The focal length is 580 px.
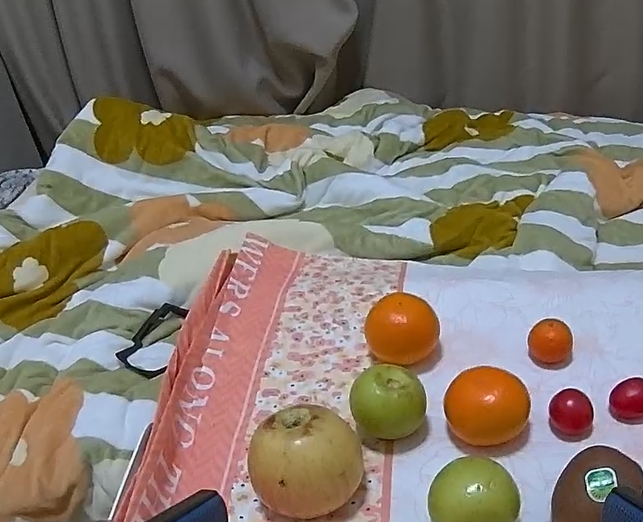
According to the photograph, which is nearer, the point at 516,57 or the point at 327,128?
the point at 327,128

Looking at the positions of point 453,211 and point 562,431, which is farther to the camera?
point 453,211

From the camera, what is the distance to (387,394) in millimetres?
373

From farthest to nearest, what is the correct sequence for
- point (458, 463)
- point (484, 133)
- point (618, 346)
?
point (484, 133) → point (618, 346) → point (458, 463)

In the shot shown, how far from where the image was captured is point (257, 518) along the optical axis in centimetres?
35.3

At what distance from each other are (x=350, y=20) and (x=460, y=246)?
739 millimetres

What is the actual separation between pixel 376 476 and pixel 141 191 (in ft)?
3.004

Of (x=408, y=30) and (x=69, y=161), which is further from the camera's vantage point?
(x=408, y=30)

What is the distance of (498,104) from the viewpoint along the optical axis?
5.123 ft

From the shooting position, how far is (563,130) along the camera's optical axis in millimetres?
1302

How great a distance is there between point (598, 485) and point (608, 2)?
1446mm

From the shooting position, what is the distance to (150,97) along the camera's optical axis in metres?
1.576

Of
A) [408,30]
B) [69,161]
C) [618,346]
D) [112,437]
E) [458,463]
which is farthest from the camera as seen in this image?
[408,30]

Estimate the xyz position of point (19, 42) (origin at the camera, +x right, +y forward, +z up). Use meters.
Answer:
(-0.901, 1.477, 0.672)

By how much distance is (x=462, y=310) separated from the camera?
50.3 cm

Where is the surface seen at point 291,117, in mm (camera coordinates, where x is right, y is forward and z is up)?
(-88, 1525, 383)

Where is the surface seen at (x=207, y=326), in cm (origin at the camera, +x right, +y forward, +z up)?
(-10.2, 51.3, -5.6)

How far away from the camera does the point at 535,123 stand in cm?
128.8

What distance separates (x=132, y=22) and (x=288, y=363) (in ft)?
4.428

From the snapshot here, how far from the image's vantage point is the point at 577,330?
459 mm

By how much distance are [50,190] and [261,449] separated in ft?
3.308

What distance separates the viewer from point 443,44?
151.1 cm

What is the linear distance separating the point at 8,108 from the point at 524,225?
1.479m
